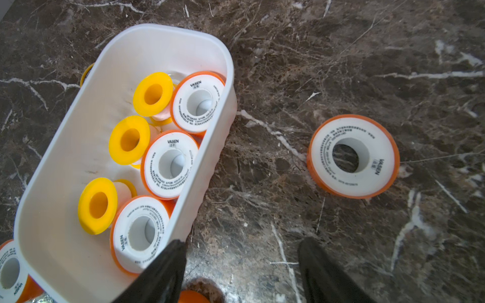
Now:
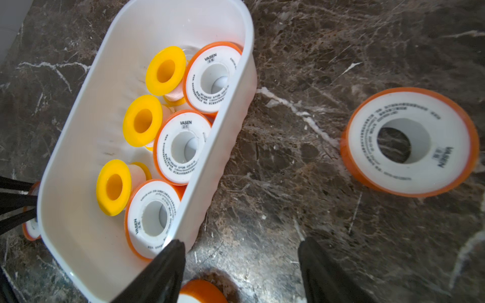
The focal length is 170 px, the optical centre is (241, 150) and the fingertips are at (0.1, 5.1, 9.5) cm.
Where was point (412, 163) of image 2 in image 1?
[358, 172]
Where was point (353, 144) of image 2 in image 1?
[315, 158]
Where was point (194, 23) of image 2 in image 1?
[180, 53]
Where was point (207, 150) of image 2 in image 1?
[197, 165]
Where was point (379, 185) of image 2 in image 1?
[335, 191]
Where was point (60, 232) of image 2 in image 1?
[40, 254]
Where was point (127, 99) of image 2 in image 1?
[113, 118]
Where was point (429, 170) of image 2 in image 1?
[369, 177]
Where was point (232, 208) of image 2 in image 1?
[216, 219]
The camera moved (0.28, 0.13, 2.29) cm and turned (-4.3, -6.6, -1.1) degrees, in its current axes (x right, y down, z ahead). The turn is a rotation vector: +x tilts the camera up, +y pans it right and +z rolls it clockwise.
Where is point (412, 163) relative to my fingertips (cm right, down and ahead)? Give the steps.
Match in image 1: (358, 172)
Lens distortion: small
With the camera's turn undone = (358, 172) rotated by (4.3, 6.6, 1.1) degrees = (388, 163)
Shift in x = 388 − 412 = -24 px
Pixels from centre = 388 − 241 = 147 px
Depth = (focal length × move right − pixels from centre × move ahead) ÷ shift = (170 × 0.28 − 147 × 2.29) ÷ (-24) = (47.6 − 336.63) ÷ (-24) = -289.03 ÷ (-24) = 12.0 cm
Right of the camera = (x − centre x) × depth ÷ focal length = (412 − 241) × 12.0 ÷ 170 = 12.1 cm
Down from the camera = (y − centre y) × depth ÷ focal length = (163 − 150) × 12.0 ÷ 170 = 0.9 cm
Offset = (right, down, depth) − fingertips = (12.1, 0.9, 12.0) − (0.1, 5.1, 9.5) = (12.0, -4.2, 2.5) cm
Between the fingers? no
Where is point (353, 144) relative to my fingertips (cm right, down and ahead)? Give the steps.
Match in image 1: (315, 158)
Lens distortion: small
With the camera's turn undone = (315, 158) rotated by (4.3, 6.6, 1.1) degrees = (339, 147)
Shift in x = 339 − 353 = -14 px
Pixels from centre = 339 − 241 = 98 px
Depth = (focal length × move right − pixels from centre × move ahead) ÷ shift = (170 × 0.28 − 98 × 2.29) ÷ (-14) = (47.6 − 224.42) ÷ (-14) = -176.82 ÷ (-14) = 12.6 cm
Right of the camera = (x − centre x) × depth ÷ focal length = (353 − 241) × 12.6 ÷ 170 = 8.3 cm
Down from the camera = (y − centre y) × depth ÷ focal length = (144 − 150) × 12.6 ÷ 170 = -0.4 cm
Offset = (right, down, depth) − fingertips = (8.3, -0.4, 12.6) − (0.1, 5.1, 9.5) = (8.2, -5.5, 3.1) cm
Between the fingers? no
